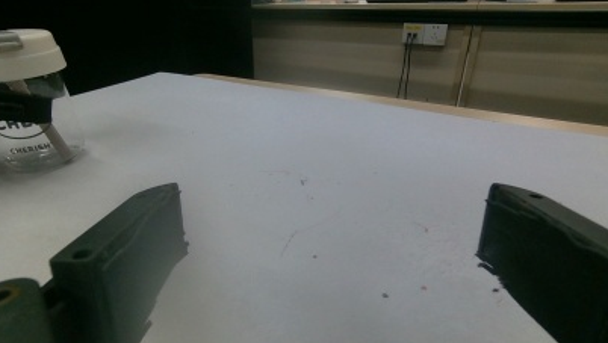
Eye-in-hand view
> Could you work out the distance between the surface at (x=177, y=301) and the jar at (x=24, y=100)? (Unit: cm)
Straight line: 23.1 centimeters.
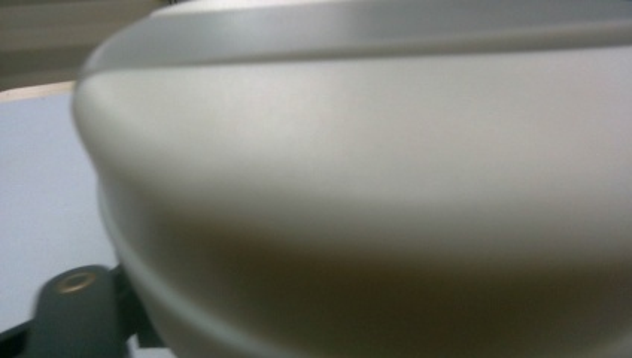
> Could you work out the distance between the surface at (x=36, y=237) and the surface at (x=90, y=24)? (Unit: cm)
Straight line: 124.6 centimeters.
